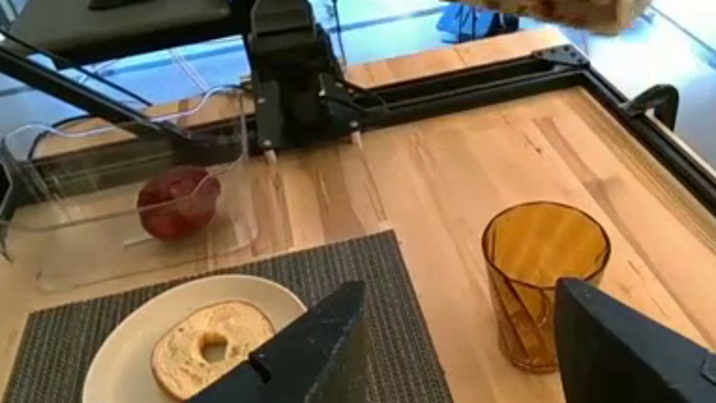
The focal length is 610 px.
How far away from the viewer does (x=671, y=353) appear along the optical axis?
7.2 centimetres

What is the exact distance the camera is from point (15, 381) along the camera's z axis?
0.546 meters

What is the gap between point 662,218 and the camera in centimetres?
58.3

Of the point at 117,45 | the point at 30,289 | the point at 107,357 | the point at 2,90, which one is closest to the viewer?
the point at 107,357

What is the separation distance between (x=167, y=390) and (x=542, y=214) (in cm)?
32.1

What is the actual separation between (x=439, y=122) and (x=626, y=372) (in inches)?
28.34

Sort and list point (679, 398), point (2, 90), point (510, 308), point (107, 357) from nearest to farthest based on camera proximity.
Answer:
point (679, 398) < point (510, 308) < point (107, 357) < point (2, 90)

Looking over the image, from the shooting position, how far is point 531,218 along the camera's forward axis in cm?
45.9

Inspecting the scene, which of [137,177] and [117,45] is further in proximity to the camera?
[117,45]

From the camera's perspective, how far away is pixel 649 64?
266.5 centimetres

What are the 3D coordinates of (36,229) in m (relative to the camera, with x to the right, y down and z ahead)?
(-0.336, 0.029, 0.664)

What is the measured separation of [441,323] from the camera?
1.729ft

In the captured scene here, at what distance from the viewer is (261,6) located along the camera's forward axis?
0.684 meters

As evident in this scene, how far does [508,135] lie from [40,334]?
0.542 meters

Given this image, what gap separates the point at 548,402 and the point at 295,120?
0.457 metres

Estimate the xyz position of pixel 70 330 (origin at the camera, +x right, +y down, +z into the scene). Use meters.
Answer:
(-0.266, 0.120, 0.584)

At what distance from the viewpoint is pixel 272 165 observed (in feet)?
2.469

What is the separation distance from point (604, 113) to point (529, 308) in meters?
0.416

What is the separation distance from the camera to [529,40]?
35.62 inches

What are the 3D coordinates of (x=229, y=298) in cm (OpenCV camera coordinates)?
(-11.6, 8.9, 56.6)

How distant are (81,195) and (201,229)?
199 mm

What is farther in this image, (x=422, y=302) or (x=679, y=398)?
(x=422, y=302)

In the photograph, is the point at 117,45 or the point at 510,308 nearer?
the point at 510,308
